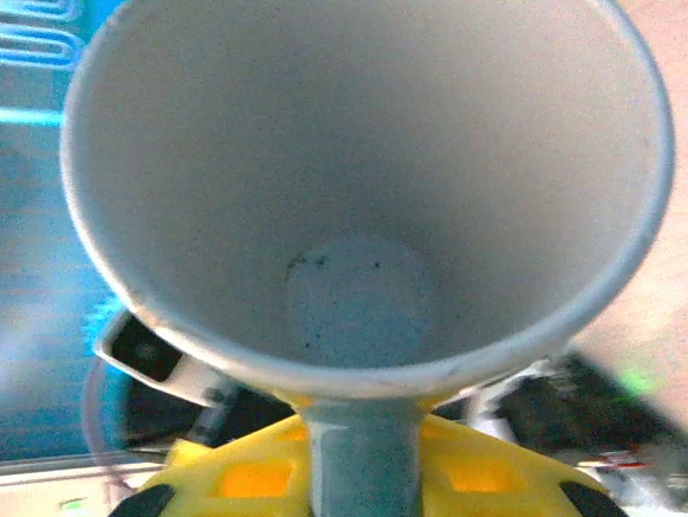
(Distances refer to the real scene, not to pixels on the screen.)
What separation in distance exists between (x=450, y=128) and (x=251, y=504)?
8.1 cm

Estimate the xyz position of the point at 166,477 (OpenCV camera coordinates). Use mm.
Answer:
(-25, 31, 66)

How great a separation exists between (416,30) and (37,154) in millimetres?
635

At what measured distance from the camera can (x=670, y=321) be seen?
0.457m

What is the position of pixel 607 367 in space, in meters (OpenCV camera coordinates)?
(0.313, 0.129, 0.536)

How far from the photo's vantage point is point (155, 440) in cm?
30.8

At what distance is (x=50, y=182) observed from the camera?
593 mm

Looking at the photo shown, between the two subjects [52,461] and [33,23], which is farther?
[52,461]

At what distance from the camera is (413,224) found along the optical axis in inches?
5.16

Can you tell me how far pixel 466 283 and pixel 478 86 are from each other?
0.047 meters

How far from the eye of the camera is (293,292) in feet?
0.462

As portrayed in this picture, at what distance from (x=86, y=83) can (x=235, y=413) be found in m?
0.236

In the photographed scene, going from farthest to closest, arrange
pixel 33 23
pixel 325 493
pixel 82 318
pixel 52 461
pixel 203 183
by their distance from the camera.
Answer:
pixel 52 461
pixel 82 318
pixel 33 23
pixel 203 183
pixel 325 493

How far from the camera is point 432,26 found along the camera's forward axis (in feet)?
0.285

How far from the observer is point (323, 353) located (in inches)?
5.17

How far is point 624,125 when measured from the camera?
68 millimetres

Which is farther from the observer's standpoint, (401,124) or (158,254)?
(401,124)

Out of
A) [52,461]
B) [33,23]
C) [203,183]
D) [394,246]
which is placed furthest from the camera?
[52,461]

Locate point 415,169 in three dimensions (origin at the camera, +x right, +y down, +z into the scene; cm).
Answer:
(1.8, -2.2, 11.4)

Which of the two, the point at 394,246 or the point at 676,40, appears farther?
the point at 676,40

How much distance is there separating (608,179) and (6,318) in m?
0.765

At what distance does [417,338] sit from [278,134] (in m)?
0.069

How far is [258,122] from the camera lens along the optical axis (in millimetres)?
92
